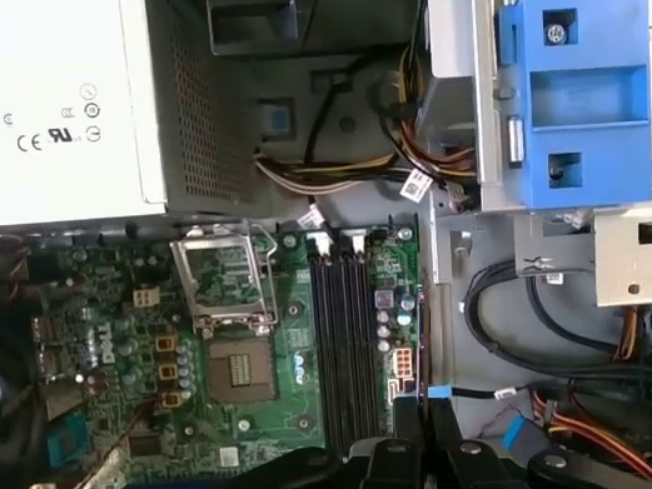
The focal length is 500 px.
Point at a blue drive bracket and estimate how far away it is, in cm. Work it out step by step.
Pixel: (576, 31)
Edges: (517, 91), (649, 87)
Span in the image = sqrt((649 - 517)^2 + (91 - 87)^2) = 132 px
Physical span: about 4.0 cm
Depth = focal length * physical span / span in the image = 500 * 4.0 / 132 = 15.2 cm
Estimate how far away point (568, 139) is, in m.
0.154
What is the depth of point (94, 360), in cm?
31.6
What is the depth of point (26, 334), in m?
0.260
